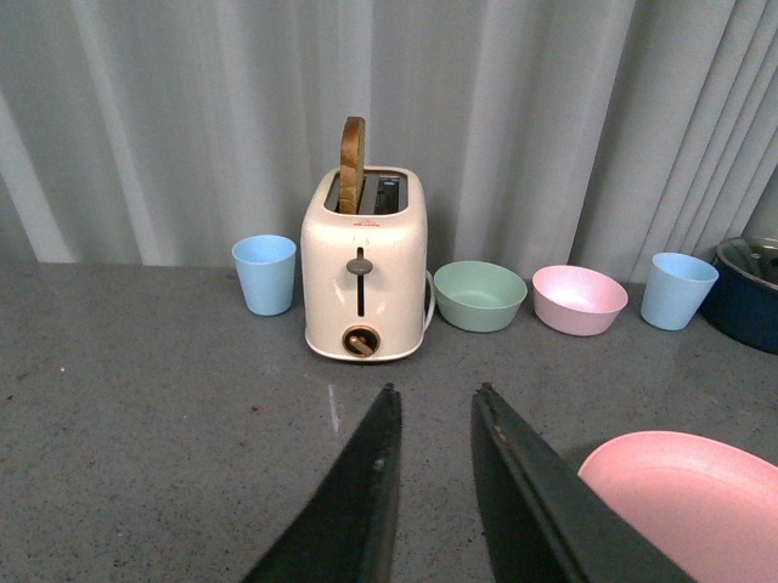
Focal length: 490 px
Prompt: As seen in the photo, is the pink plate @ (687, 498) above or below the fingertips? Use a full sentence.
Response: In the photo, the pink plate @ (687, 498) is below the fingertips.

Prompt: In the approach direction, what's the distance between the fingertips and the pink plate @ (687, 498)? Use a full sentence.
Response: The axial distance from the jaws to the pink plate @ (687, 498) is 18.7 centimetres.

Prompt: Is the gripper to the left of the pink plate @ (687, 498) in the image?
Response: Yes

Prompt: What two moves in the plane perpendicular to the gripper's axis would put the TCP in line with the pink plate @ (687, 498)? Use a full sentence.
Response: In the gripper's frame, pointing the fingers straight at the pink plate @ (687, 498) calls for a shift of 24.2 centimetres right and 27.7 centimetres down.

